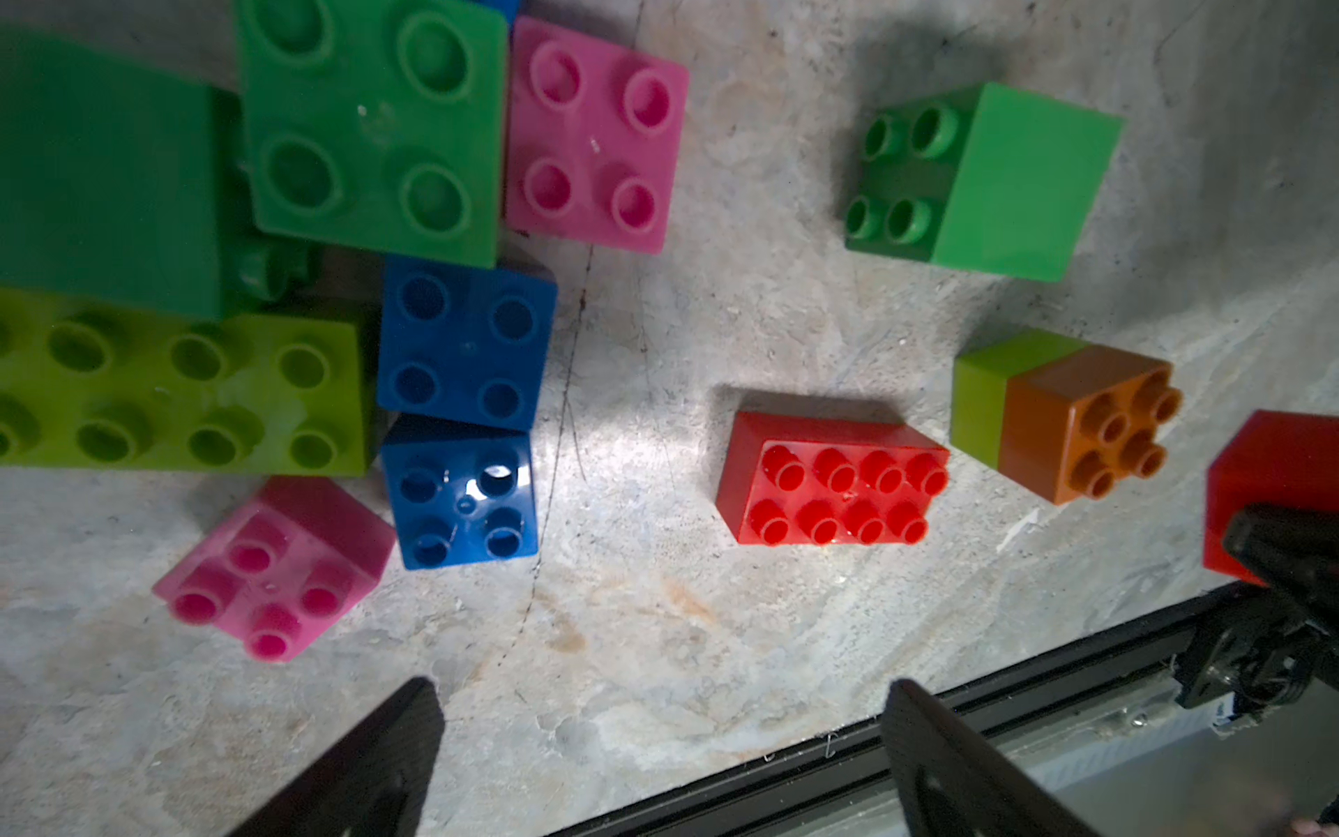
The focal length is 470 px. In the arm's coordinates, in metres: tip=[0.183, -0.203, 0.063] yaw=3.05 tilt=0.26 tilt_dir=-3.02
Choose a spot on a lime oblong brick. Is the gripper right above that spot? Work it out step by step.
Lime oblong brick: pixel (127, 388)
Where the gripper would land: (614, 521)
Offset right in the picture ≈ -0.089 m
Offset up in the picture ≈ 0.057 m
Picture right, in the arm's axes = (cos(yaw), sin(yaw)) = (cos(3.05), sin(3.05)) = (-0.996, 0.091)
Picture up, in the arm's axes = (-sin(yaw), cos(yaw)) = (-0.091, -0.996)
Move = offset right × picture right + offset up × picture up = -0.089 × (-0.996, 0.091) + 0.057 × (-0.091, -0.996) = (0.083, -0.065) m
Goal = tip + move = (0.183, -0.203) + (0.083, -0.065) = (0.266, -0.268) m
Distance to move = √(0.083² + (-0.065)²) = 0.105 m
Lined up (within 0.02 m)? 0.105 ≥ 0.02, so no
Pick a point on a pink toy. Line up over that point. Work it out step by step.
Pink toy: pixel (281, 570)
Where the gripper would land: (614, 521)
Offset right in the picture ≈ -0.078 m
Offset up in the picture ≈ 0.015 m (measured in the arm's xy plane; from this camera angle, the point appears below the landing spot)
Picture right, in the arm's axes = (cos(yaw), sin(yaw)) = (cos(3.05), sin(3.05)) = (-0.996, 0.091)
Picture up, in the arm's axes = (-sin(yaw), cos(yaw)) = (-0.091, -0.996)
Move = offset right × picture right + offset up × picture up = -0.078 × (-0.996, 0.091) + 0.015 × (-0.091, -0.996) = (0.076, -0.022) m
Goal = tip + move = (0.183, -0.203) + (0.076, -0.022) = (0.259, -0.225) m
Distance to move = √(0.076² + (-0.022)²) = 0.079 m
Lined up to begin with (within 0.02 m)? 0.079 ≥ 0.02, so no
